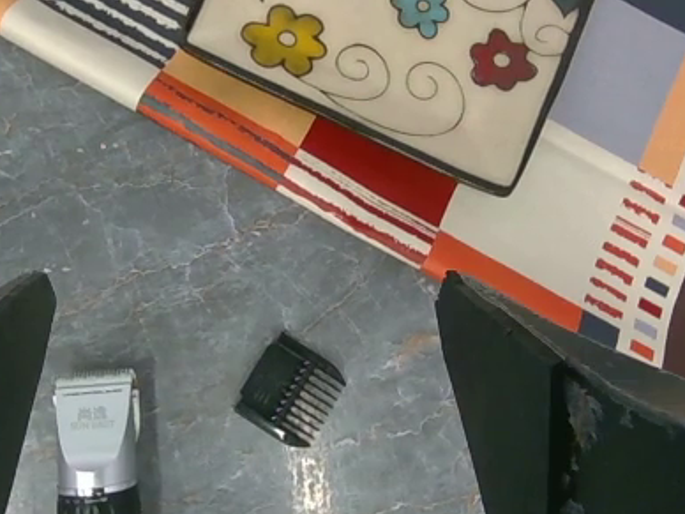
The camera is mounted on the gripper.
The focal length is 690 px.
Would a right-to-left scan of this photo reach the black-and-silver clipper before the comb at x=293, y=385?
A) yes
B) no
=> B
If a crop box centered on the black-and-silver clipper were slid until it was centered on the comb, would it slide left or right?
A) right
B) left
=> A
